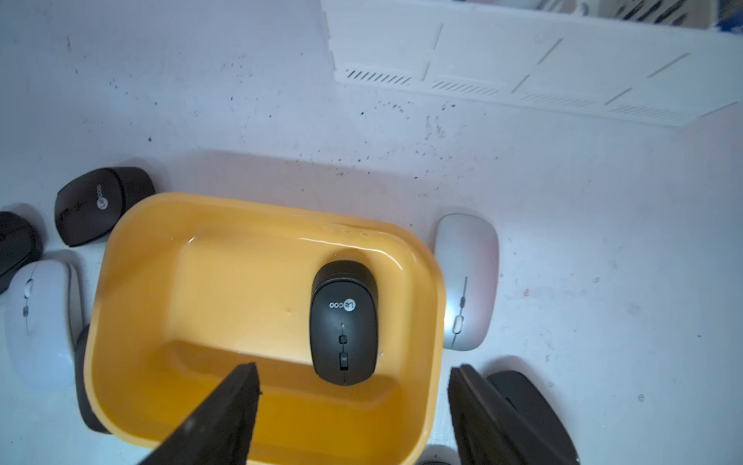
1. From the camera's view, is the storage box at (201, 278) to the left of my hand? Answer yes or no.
yes
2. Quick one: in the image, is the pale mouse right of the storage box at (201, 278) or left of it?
right
